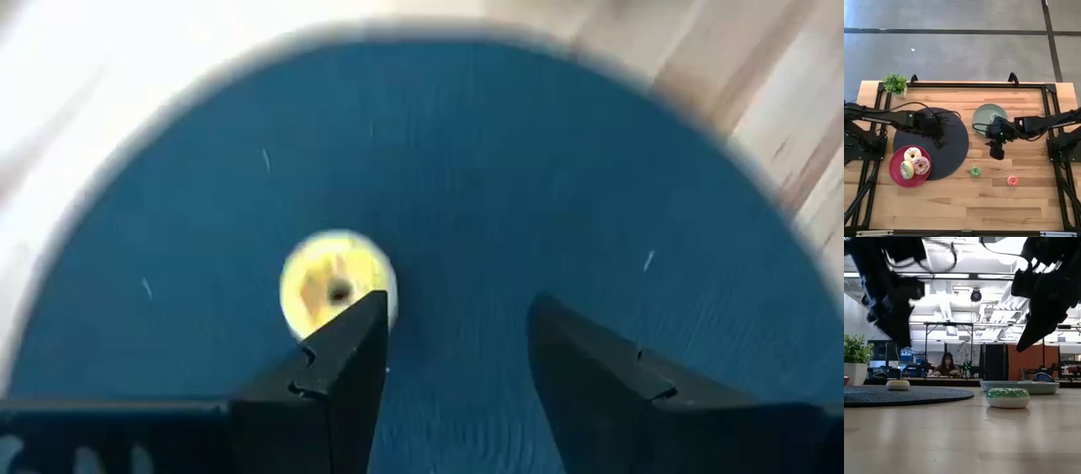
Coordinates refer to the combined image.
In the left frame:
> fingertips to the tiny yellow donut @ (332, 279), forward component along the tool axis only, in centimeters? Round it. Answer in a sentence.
The approach depth from the fingertips to the tiny yellow donut @ (332, 279) is about 7 centimeters.
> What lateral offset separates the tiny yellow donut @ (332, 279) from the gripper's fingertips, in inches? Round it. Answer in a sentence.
The horizontal offset in the image from the tool tip to the tiny yellow donut @ (332, 279) is 2 inches left.
